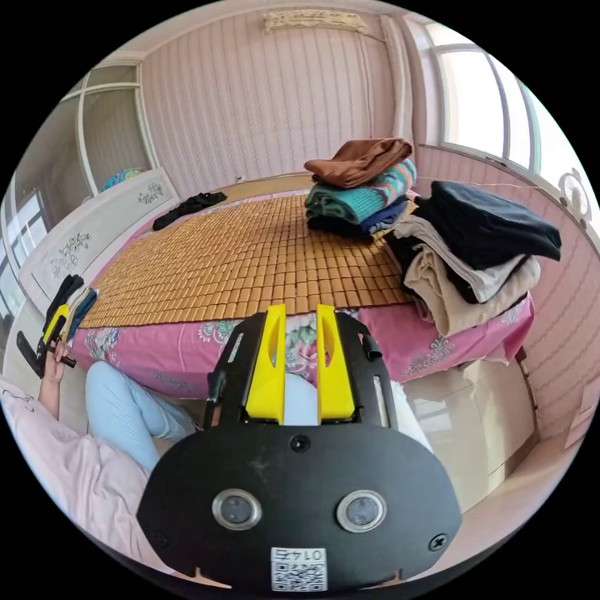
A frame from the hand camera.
Which lies at the greater depth: the spot at pixel 433,258 or the spot at pixel 297,186? Probably the spot at pixel 297,186.
Which lies at the greater depth: the spot at pixel 455,354 or the spot at pixel 390,214? Probably the spot at pixel 390,214.
Which lies at the greater depth: the spot at pixel 185,208 or the spot at pixel 147,303? Probably the spot at pixel 185,208.
What depth would a depth sensor at the camera report for the spot at pixel 444,219? Its depth is about 24.2 centimetres.
What is the distance between the spot at pixel 185,208 and the spot at pixel 433,258, measured point to point? Around 164.7 centimetres.
